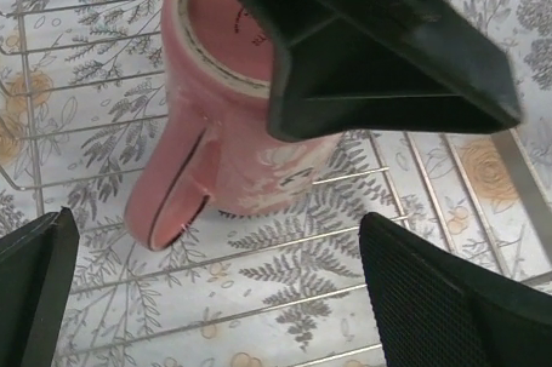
Input: If the image is split into two equal columns numbered 0 and 1 from the left, which holds the handle, column 1 or column 0?
Output: column 0
Input: To move the handle farther from the frame's centre, would a right or left pan of the camera help?
Output: right
